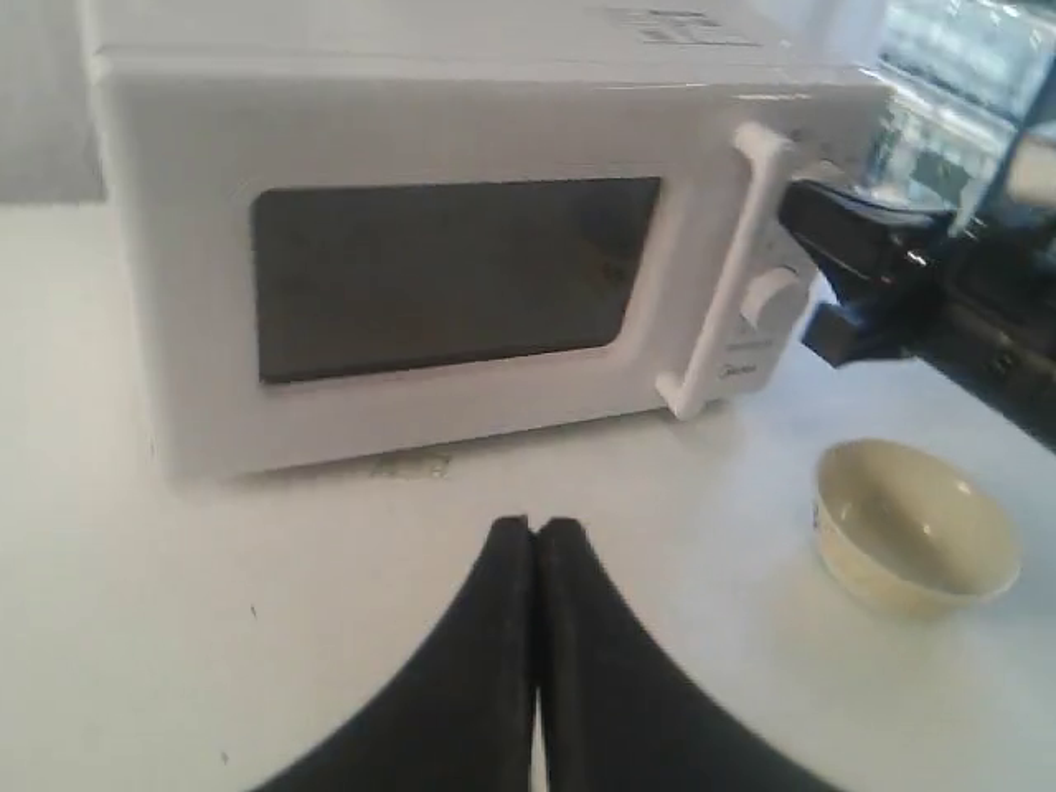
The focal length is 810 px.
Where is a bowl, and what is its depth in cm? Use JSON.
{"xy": [914, 540], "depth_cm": 51.8}
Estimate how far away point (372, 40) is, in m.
0.377
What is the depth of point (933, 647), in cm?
48.4
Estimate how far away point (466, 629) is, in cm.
8.5
